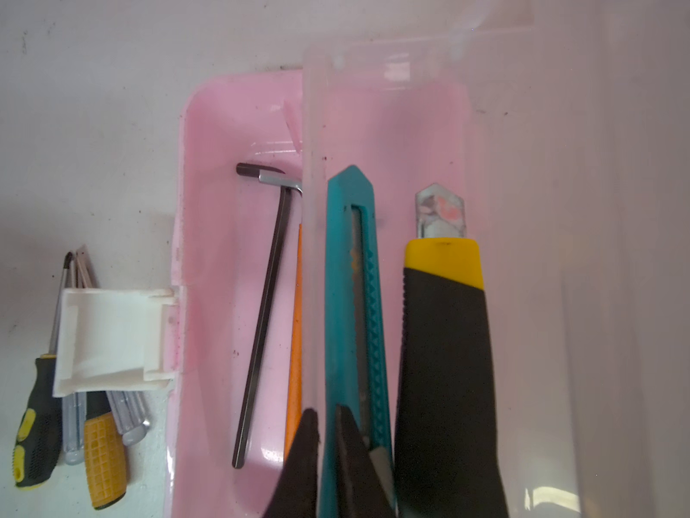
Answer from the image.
To line up with the teal knife seen at (357, 269), should the gripper sidestep left or right?
Answer: Right.
The yellow-black knife seen at (443, 337) and the hex key seen at (265, 314): which one is farther from the gripper's fingertips?
Answer: The hex key.
If a person carried the hex key seen at (265, 314) to the teal knife seen at (357, 269), would they be moving it farther from the camera or closer to the camera?
Answer: Closer.
